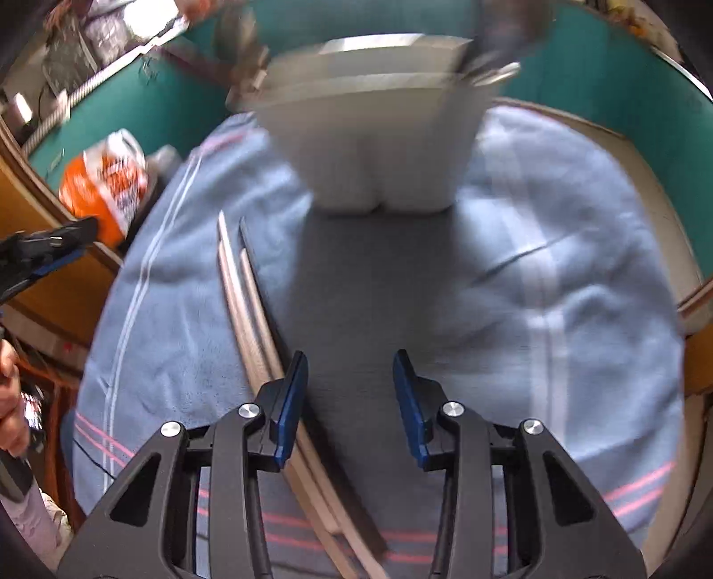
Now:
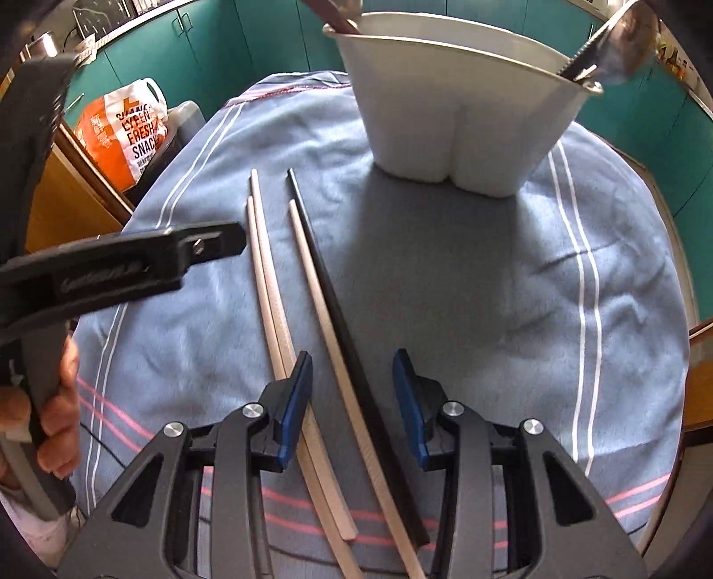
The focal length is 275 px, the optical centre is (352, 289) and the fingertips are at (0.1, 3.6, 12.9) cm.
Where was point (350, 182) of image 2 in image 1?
[291, 225]
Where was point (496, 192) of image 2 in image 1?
[430, 208]
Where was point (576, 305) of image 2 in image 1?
[528, 309]
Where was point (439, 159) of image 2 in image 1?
[365, 190]
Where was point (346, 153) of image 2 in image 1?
[288, 196]
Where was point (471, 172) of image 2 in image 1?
[398, 195]
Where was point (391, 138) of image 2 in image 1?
[317, 182]
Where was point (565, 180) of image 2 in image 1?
[508, 176]
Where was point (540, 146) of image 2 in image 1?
[453, 156]
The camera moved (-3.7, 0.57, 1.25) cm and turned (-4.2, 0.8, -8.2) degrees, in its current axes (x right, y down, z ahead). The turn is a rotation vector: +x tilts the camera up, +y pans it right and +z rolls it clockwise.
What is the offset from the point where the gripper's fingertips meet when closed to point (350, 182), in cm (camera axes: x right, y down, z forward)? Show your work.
In image 1: (291, 225)
Lens distortion: small
Corrected for the turn = (291, 225) rotated by (4.2, -0.8, 8.2) degrees = (297, 195)
Parallax in x = 297 - 350 = -53 px
Pixels from centre = 297 - 352 = -55 px
Depth = (focal length * move right - pixels from centre * move ahead) / parallax = (275 * (-3.7) - (-55) * 1.25) / (-53) = (-1017.5 - (-68.75)) / (-53) = -948.75 / (-53) = 17.9 cm
Right of the camera: about -0.1 cm
Down from the camera: about -7.4 cm
From the fingertips = (right, down, depth) - fingertips = (-0.1, -7.4, 17.9) - (0.1, 3.6, 12.9) = (-0.2, -11.0, 5.0) cm
Between the fingers? no
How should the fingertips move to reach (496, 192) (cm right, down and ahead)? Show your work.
In image 1: (430, 208)
Lens distortion: too large to triangulate
Depth: about 15.4 cm
Right of the camera: about 9.4 cm
Down from the camera: about -6.4 cm
From the fingertips = (right, down, depth) - fingertips = (9.4, -6.4, 15.4) - (0.1, 3.6, 12.9) = (9.3, -10.0, 2.5) cm
Between the fingers? no
